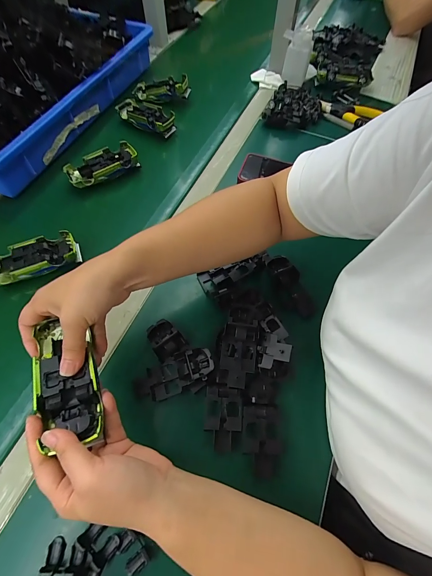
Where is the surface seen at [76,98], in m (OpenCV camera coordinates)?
(-0.257, -0.350, 0.523)

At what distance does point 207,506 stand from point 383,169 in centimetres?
31.1

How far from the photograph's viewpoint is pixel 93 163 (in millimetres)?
508

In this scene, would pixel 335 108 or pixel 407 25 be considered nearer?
pixel 335 108

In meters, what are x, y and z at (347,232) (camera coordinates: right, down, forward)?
(0.132, -0.055, 0.283)

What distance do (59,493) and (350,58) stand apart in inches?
40.67

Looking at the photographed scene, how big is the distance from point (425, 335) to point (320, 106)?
0.617 meters

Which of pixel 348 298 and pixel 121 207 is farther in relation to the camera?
pixel 121 207

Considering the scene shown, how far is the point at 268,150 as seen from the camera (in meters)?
0.620

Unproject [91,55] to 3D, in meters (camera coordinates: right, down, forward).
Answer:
(-0.236, -0.440, 0.537)

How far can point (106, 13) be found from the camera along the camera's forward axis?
653 millimetres

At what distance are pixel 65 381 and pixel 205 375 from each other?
14.9cm

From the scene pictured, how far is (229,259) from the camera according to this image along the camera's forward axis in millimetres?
339

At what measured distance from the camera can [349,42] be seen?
2.500 ft

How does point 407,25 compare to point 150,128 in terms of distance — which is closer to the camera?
point 150,128

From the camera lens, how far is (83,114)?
22.27 inches

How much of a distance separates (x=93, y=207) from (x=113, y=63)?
0.956 feet

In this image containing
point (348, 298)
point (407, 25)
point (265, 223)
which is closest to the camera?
point (348, 298)

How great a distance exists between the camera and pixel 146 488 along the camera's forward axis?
0.217 metres

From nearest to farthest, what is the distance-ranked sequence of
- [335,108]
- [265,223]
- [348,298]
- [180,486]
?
[180,486] → [348,298] → [265,223] → [335,108]

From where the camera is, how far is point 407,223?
0.216m

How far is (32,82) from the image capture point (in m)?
0.491

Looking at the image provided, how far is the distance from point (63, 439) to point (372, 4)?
1339 mm
